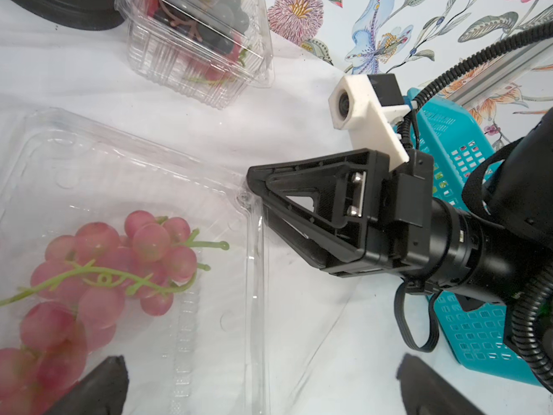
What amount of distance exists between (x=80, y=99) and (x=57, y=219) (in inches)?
3.63

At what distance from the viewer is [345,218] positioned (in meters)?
0.161

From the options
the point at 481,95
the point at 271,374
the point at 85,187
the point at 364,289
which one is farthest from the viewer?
the point at 481,95

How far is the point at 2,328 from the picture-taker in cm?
13.1

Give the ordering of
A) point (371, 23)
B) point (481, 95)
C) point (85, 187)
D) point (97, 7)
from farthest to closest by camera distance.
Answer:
1. point (481, 95)
2. point (371, 23)
3. point (97, 7)
4. point (85, 187)

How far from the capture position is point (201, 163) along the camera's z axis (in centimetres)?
24.8

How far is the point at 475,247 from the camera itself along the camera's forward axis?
0.168m

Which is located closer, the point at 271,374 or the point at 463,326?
the point at 271,374

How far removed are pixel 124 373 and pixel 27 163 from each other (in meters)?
0.147

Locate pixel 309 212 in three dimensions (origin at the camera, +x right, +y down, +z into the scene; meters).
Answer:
(0.019, 0.003, 0.172)

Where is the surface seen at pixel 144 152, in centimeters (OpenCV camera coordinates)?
(-10.4, -4.0, 21.8)

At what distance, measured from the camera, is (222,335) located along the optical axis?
195mm

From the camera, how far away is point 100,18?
0.235 metres

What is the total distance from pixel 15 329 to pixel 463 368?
0.445 meters

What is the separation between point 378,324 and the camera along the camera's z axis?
29.9cm

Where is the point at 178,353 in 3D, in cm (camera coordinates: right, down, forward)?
(-6.2, 8.6, 17.4)

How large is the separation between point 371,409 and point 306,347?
0.082 m

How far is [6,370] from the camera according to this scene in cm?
12.3

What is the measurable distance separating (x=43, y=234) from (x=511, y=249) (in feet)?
0.890

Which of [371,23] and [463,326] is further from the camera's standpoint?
[371,23]

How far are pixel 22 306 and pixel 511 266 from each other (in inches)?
10.58

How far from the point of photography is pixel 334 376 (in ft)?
0.780

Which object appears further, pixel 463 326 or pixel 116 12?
pixel 463 326
